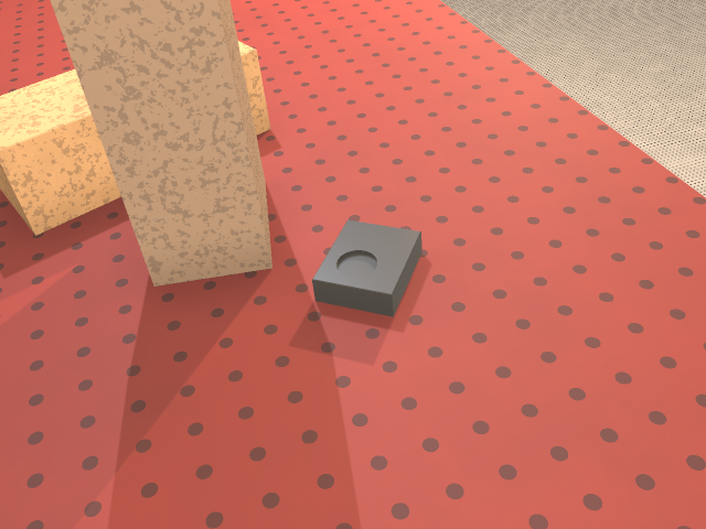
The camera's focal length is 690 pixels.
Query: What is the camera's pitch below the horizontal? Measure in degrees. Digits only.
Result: 41
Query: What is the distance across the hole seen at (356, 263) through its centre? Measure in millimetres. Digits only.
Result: 26
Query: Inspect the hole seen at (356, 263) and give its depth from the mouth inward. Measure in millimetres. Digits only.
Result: 3
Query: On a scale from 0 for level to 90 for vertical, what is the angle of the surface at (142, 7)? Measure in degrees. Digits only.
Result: 90
